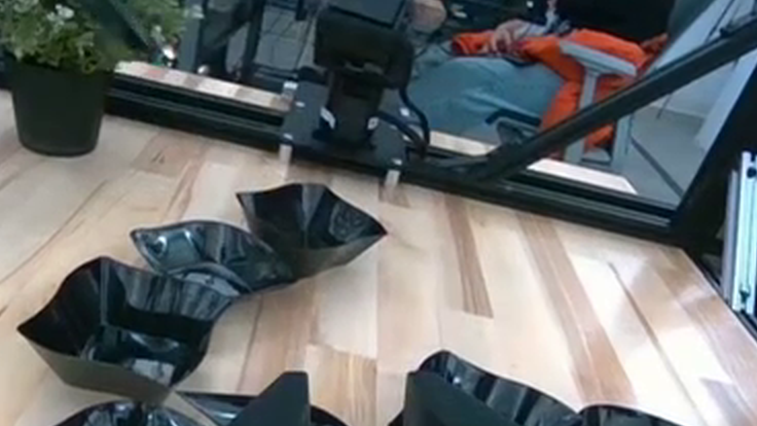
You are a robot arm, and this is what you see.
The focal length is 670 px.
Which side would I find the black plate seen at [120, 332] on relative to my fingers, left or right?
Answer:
left
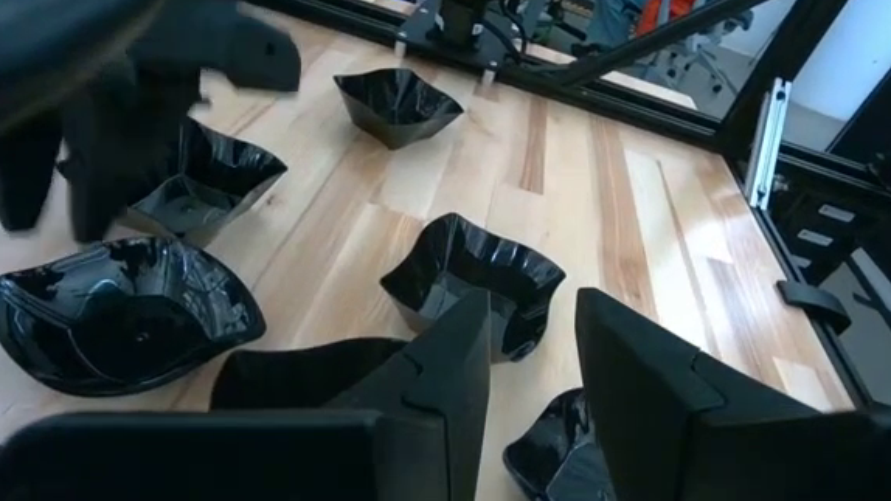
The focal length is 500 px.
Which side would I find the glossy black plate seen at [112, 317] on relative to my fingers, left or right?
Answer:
left
